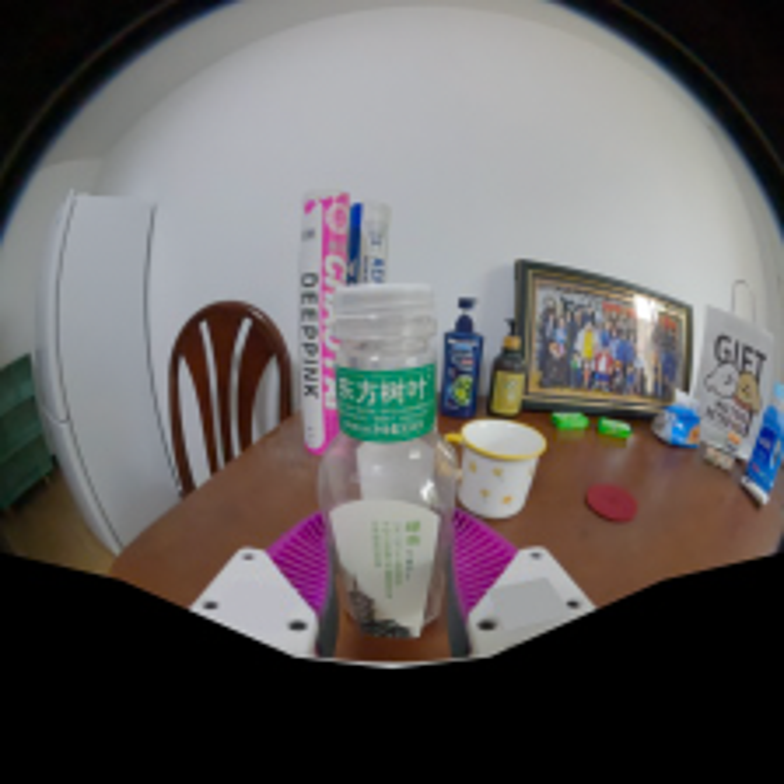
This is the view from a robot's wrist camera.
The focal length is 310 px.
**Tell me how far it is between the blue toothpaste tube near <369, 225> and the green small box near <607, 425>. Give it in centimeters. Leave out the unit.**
60

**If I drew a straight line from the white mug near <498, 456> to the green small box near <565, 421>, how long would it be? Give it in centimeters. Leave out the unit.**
37

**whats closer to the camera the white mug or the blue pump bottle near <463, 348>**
white mug

